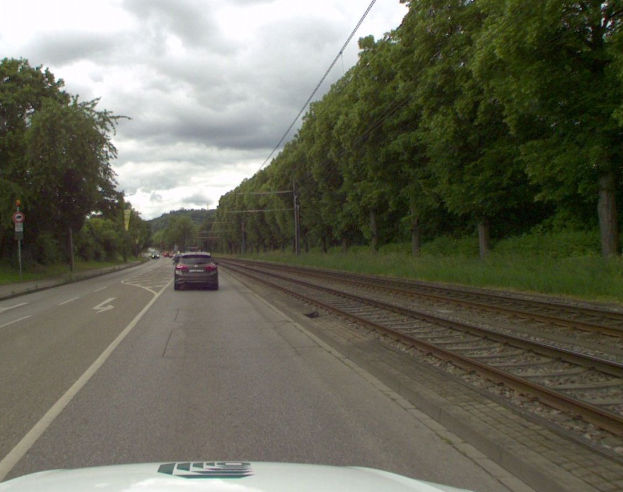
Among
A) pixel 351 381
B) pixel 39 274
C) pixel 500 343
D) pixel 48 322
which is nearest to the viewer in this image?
pixel 351 381

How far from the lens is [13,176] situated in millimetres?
33360

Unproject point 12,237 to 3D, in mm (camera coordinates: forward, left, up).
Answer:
(35799, 20609, 589)

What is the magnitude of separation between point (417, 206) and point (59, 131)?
21.7 m

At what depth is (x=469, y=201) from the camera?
89.7 ft

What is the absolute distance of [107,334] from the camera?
32.7 ft

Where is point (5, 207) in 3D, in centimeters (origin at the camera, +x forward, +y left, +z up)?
(3156, 1862, 233)

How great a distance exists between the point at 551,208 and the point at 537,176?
18.8 feet

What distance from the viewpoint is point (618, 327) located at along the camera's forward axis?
35.2 ft

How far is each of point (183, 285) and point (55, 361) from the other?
47.6 feet

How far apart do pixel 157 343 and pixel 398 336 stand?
165 inches

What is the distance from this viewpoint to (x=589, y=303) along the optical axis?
15261 millimetres

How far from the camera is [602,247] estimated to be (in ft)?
72.3

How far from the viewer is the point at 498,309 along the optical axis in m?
14.3

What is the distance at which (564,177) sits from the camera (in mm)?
21954

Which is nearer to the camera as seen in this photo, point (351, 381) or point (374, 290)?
point (351, 381)

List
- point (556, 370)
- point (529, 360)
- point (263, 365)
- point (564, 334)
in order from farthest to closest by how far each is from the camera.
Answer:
point (564, 334), point (529, 360), point (556, 370), point (263, 365)

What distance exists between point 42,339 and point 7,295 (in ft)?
43.7

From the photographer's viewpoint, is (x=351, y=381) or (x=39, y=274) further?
(x=39, y=274)

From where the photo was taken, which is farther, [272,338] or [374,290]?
[374,290]

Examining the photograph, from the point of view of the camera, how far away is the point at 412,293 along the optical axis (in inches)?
770

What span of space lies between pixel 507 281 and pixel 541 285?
7.16 ft

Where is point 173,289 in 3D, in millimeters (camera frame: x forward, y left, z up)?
(22482, 5720, -1739)
